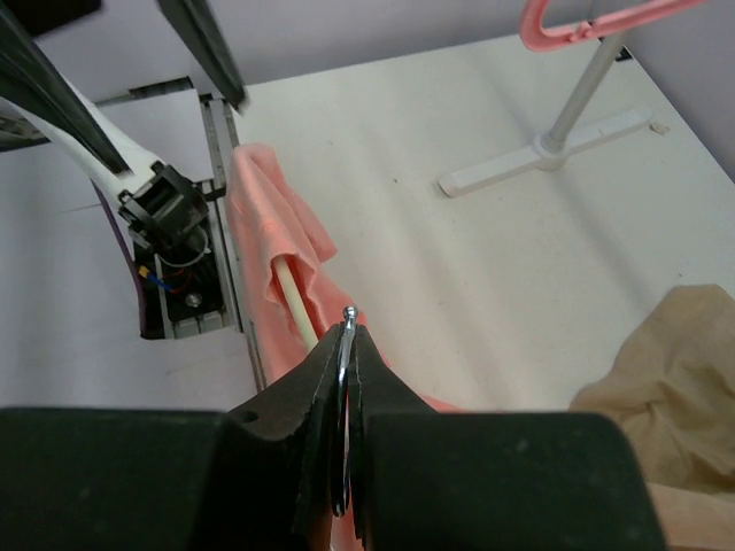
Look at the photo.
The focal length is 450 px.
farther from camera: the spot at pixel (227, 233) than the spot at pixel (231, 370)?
yes

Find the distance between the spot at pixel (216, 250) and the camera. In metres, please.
The depth is 0.600m.

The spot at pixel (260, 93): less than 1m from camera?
yes

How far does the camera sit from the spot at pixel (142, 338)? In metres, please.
Approximately 0.553m.

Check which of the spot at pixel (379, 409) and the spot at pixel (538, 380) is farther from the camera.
The spot at pixel (538, 380) is more distant.

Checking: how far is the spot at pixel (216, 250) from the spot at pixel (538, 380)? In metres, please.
0.442m or so.

